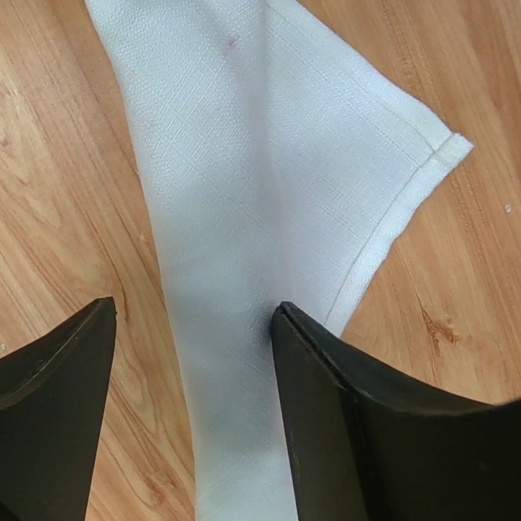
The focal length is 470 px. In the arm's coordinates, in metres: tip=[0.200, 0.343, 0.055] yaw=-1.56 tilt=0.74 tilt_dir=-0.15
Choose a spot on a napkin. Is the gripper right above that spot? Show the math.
Napkin: at (247, 195)
Spot straight below the gripper: (180, 290)
Error right in the image ≈ 0.025 m
Error up in the image ≈ 0.037 m
Image right, in the arm's axes = (cos(yaw), sin(yaw)) = (cos(-1.56), sin(-1.56)) = (0.011, -1.000)
Image up, in the arm's axes = (-sin(yaw), cos(yaw)) = (1.000, 0.011)
Move = error right × image right + error up × image up = 0.025 × (0.011, -1.000) + 0.037 × (1.000, 0.011) = (0.037, -0.025) m
New position = tip + move = (0.200, 0.343) + (0.037, -0.025) = (0.237, 0.318) m
Distance to move = √(0.037² + (-0.025)²) = 0.045 m
Lined up (within 0.02 m)? 0.045 ≥ 0.02, so no
